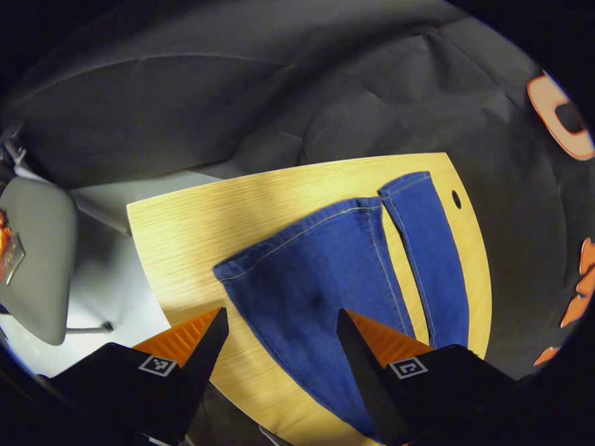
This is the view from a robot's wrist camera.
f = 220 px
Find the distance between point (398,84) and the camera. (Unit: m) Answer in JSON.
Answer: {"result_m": 0.489}
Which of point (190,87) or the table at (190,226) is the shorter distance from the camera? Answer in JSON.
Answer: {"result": "table at (190,226)"}
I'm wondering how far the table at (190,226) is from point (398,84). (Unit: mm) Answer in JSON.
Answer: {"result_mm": 726}
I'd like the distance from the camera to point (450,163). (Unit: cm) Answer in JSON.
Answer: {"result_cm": 55.1}
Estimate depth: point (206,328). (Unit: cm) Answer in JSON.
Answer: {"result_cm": 10.4}
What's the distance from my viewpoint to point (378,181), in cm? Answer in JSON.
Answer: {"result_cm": 29.1}
